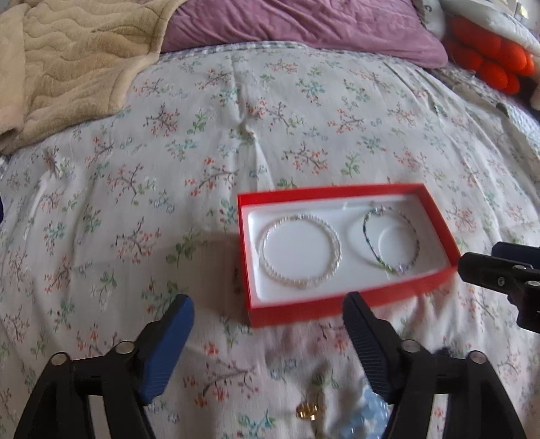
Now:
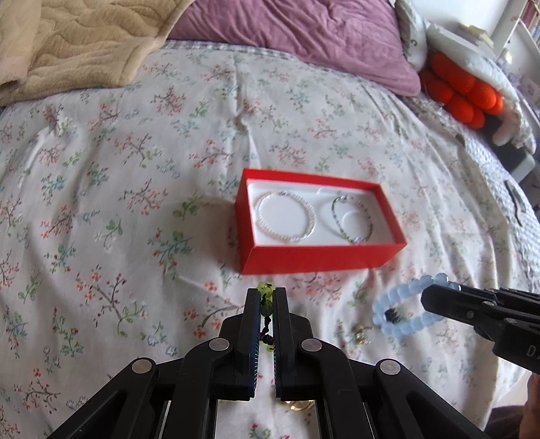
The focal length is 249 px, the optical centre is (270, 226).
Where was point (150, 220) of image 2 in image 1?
[142, 270]
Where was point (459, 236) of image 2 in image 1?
[519, 228]
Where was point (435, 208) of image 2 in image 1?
[490, 198]
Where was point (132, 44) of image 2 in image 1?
[118, 68]
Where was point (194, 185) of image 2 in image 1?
[190, 220]
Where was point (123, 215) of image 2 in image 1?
[114, 266]
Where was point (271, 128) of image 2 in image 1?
[284, 130]
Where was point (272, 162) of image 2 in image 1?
[286, 173]
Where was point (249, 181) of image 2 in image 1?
[248, 209]
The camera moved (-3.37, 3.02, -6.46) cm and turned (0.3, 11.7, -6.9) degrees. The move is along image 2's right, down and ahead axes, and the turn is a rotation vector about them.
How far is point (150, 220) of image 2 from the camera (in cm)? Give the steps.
Same point in image 1: (142, 270)
Lens distortion: too large to triangulate
Depth ≈ 23.9 cm
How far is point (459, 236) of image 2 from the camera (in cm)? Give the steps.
Same point in image 1: (519, 228)
Lens distortion: too large to triangulate
Depth ≈ 36.9 cm
